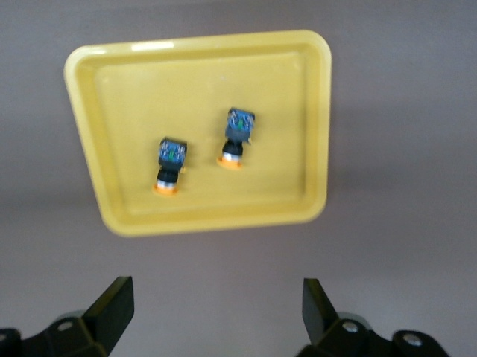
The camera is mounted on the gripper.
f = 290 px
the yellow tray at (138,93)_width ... 338 millimeters
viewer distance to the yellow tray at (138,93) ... 394 millimeters
